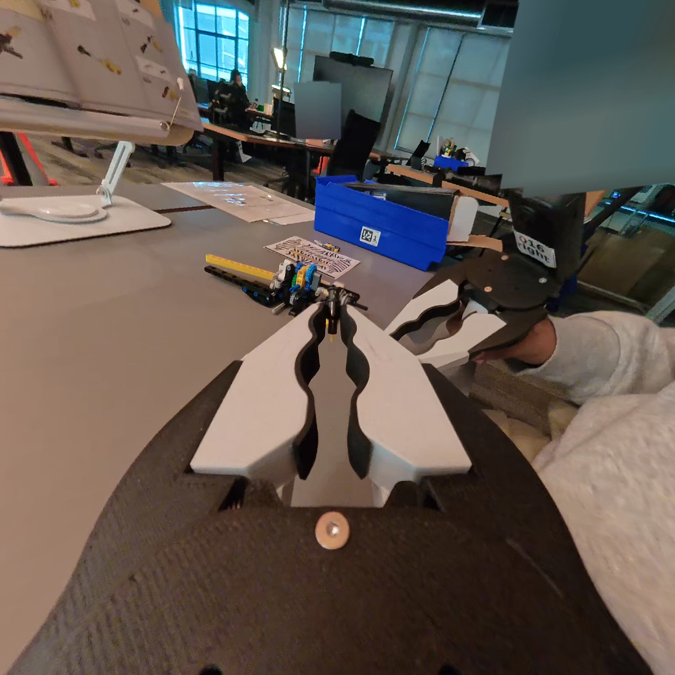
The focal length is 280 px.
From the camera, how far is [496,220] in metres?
2.82

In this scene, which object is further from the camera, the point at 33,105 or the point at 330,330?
the point at 33,105

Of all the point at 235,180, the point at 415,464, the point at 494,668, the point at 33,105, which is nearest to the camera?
the point at 494,668

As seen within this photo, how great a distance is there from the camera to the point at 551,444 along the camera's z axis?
25.2cm

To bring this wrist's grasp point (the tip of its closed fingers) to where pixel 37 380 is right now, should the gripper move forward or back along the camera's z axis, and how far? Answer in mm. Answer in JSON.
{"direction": "forward", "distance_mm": 55}

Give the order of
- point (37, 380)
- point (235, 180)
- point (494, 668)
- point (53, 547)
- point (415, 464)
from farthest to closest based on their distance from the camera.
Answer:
1. point (235, 180)
2. point (37, 380)
3. point (53, 547)
4. point (415, 464)
5. point (494, 668)

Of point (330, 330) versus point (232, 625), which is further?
point (330, 330)

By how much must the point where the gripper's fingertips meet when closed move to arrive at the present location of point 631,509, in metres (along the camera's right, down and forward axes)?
(0.162, 0.109, 0.003)

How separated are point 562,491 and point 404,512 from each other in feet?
0.65

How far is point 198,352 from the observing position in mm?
264

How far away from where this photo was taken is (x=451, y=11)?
4.62 metres

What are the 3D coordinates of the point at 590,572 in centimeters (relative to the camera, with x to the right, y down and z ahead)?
(13.2, 12.2, 14.8)

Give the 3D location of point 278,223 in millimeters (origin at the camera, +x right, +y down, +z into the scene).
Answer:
(-129, -247, 615)

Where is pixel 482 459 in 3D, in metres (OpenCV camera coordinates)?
(0.034, 0.029, 0.066)

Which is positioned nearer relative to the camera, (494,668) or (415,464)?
(494,668)

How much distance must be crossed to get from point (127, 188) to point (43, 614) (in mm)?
696

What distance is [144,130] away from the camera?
37.6 cm

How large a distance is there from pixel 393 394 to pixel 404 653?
2.08 inches

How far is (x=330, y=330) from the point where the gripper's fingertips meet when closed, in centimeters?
1.4

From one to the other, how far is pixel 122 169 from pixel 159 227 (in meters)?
0.09

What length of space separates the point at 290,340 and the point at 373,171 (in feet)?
15.38

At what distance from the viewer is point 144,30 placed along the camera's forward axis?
0.36m

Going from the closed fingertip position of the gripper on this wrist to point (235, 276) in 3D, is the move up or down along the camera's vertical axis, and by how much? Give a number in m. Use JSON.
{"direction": "up", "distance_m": 0.063}

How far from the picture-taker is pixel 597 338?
275 mm

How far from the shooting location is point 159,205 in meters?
0.55

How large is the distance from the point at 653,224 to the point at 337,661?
5.91m

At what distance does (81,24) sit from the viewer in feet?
1.01
